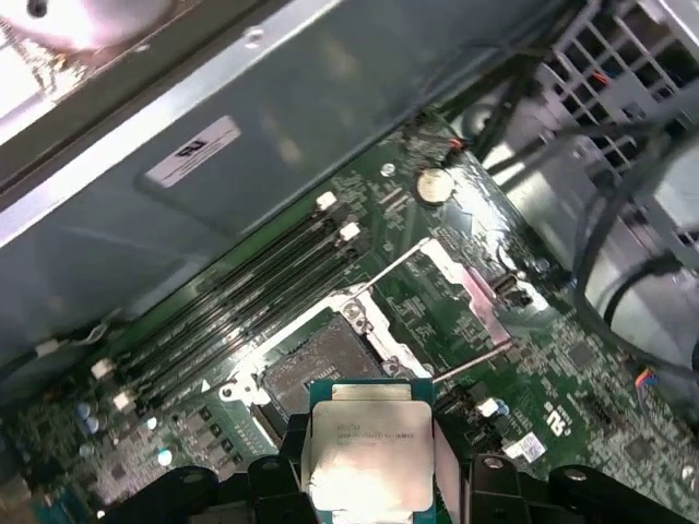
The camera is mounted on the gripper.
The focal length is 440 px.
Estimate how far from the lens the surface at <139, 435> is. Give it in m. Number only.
0.237
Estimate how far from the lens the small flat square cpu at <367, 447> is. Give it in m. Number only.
0.153
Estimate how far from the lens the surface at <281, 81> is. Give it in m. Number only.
0.132
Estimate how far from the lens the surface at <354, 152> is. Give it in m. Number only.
0.241
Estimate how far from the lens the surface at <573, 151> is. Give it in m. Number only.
0.257
